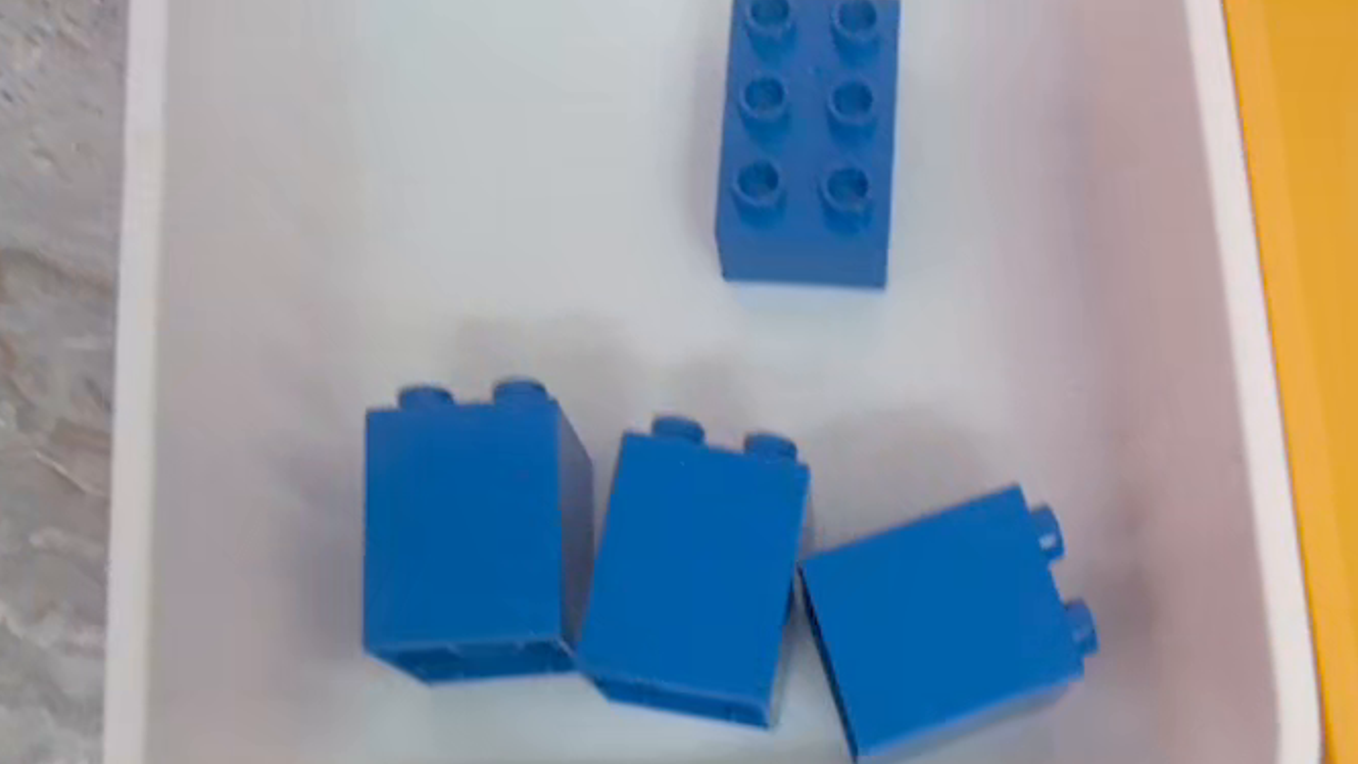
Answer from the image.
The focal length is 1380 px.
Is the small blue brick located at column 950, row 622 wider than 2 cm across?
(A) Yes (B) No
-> A
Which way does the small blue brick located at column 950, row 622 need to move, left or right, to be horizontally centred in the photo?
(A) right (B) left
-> B
